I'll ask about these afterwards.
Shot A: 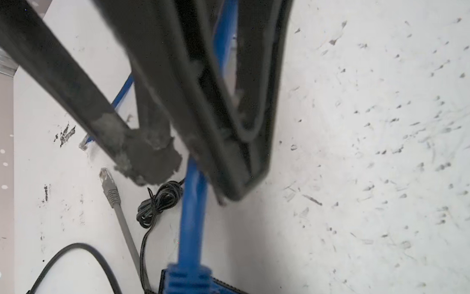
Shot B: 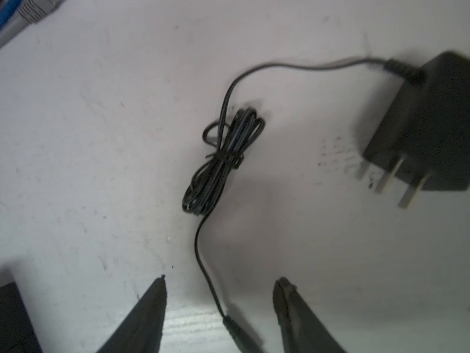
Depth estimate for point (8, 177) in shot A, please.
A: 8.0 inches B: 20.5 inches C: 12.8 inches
B
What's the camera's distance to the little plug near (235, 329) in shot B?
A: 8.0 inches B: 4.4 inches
B
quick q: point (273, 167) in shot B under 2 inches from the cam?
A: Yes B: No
B
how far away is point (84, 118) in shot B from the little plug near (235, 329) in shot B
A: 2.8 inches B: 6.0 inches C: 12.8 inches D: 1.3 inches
B
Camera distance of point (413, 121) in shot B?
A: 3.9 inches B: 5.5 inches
A
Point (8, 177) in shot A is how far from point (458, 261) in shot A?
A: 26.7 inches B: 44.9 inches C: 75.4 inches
A
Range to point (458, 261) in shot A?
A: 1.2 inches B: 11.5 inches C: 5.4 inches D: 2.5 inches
C
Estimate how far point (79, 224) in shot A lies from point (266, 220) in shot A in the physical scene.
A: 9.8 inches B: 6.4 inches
A
